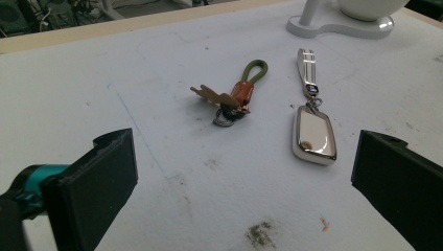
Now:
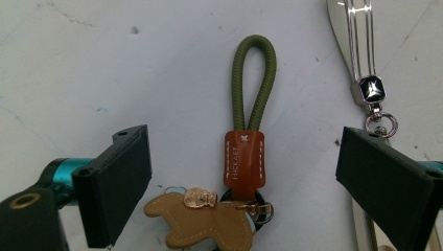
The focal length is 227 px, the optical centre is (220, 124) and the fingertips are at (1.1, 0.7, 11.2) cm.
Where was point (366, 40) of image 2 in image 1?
[311, 72]
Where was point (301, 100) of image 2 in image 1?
[276, 87]
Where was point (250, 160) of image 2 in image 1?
[244, 90]
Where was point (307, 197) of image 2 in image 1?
[270, 120]
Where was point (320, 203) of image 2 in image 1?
[276, 124]
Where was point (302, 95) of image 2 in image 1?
[277, 85]
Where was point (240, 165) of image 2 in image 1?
[239, 91]
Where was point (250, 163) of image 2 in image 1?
[244, 91]
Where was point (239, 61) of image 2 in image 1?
[249, 66]
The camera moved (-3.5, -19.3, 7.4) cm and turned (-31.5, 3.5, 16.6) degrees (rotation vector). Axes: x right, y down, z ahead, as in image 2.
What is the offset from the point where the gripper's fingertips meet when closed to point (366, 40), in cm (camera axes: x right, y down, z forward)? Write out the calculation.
Match in image 1: (311, 72)
Lens distortion: small
Without the rotation = (311, 72) rotated by (31.5, -3.5, -16.6) degrees = (280, -129)
Parallax in y = -129 − 40 = -169 px
Pixels from centre = -129 − 124 = -253 px
Depth = (focal length × move down − pixels from centre × move ahead) / parallax = (227 × (-19.3) − (-253) × 7.4) / (-169) = (-4381.1 − (-1872.2)) / (-169) = -2508.9 / (-169) = 14.8 cm
Right of the camera = (x − centre x) × depth / focal length = (366 − 220) × 14.8 / 227 = 9.5 cm
Down from the camera = (y − centre y) × depth / focal length = (40 − 124) × 14.8 / 227 = -5.5 cm
From the fingertips = (right, down, depth) − fingertips = (9.5, -5.5, 14.8) − (1.1, 0.7, 11.2) = (8.4, -6.2, 3.6) cm
Would the fingertips close on that exact spot? no
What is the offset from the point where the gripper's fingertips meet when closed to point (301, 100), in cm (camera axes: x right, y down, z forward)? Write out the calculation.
Match in image 1: (276, 87)
Lens distortion: small
Without the rotation = (276, 87) rotated by (31.5, -3.5, -16.6) degrees = (238, -87)
Parallax in y = -87 − 100 = -187 px
Pixels from centre = -87 − 124 = -211 px
Depth = (focal length × move down − pixels from centre × move ahead) / parallax = (227 × (-19.3) − (-211) × 7.4) / (-187) = (-4381.1 − (-1561.4)) / (-187) = -2819.7 / (-187) = 15.1 cm
Right of the camera = (x − centre x) × depth / focal length = (301 − 220) × 15.1 / 227 = 5.4 cm
Down from the camera = (y − centre y) × depth / focal length = (100 − 124) × 15.1 / 227 = -1.6 cm
From the fingertips = (right, down, depth) − fingertips = (5.4, -1.6, 15.1) − (1.1, 0.7, 11.2) = (4.3, -2.3, 3.9) cm
Would the fingertips close on that exact spot? no
